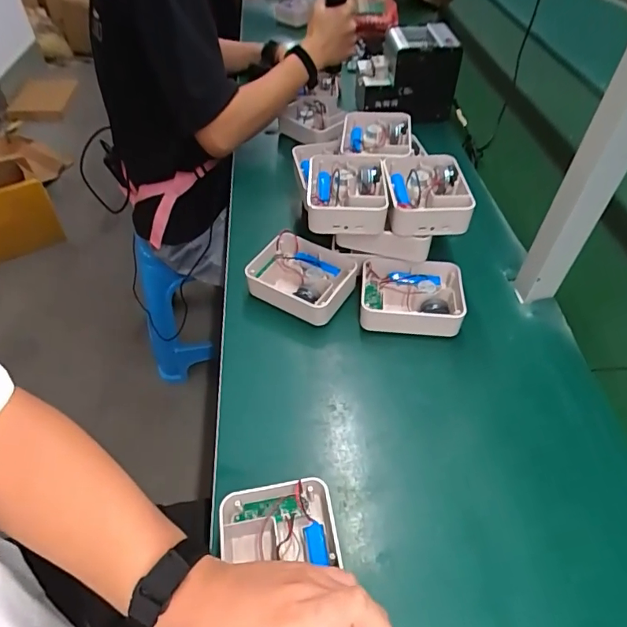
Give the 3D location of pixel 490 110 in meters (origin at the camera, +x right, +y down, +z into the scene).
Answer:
(0.360, -0.412, 0.945)

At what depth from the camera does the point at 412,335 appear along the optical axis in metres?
0.59

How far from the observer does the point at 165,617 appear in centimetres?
31.5

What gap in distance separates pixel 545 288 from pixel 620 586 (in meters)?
0.34

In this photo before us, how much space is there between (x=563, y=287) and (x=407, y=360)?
0.23 meters

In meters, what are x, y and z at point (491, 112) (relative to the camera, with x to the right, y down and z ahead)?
(0.362, -0.408, 0.942)

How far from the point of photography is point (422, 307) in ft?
1.91

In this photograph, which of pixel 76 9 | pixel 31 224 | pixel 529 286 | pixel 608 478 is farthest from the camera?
pixel 76 9

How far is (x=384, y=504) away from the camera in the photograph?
459 millimetres

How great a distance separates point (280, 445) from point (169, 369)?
94.4cm

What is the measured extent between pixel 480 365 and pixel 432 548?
22.3 centimetres

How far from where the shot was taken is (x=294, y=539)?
410mm

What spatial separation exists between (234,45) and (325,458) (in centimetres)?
102.9

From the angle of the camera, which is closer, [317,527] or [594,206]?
[317,527]

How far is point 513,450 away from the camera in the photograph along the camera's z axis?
1.658 ft

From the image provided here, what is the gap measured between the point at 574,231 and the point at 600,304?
0.424 feet

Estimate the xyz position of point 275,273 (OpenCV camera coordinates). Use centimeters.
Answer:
(-5.2, -5.4, 63.2)

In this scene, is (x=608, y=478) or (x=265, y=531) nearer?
(x=265, y=531)

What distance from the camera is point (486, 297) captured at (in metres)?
0.63

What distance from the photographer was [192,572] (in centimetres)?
33.4

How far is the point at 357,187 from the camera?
0.62m

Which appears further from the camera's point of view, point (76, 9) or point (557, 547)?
point (76, 9)

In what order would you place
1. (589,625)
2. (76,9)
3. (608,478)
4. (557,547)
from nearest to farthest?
1. (589,625)
2. (557,547)
3. (608,478)
4. (76,9)
